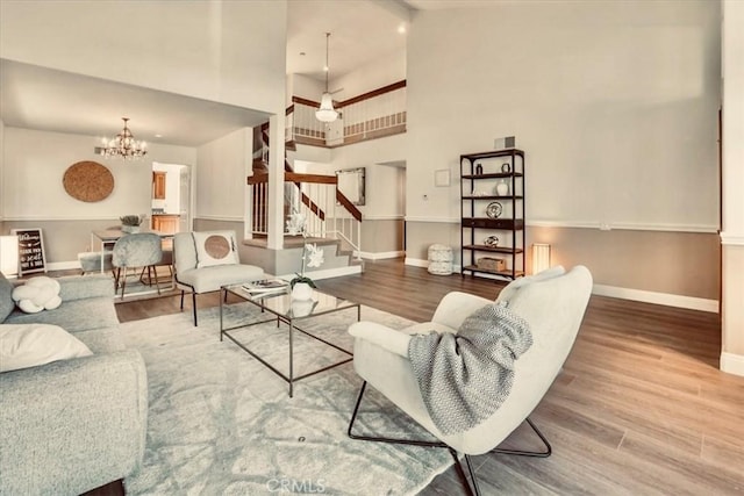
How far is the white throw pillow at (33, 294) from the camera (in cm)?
232.6
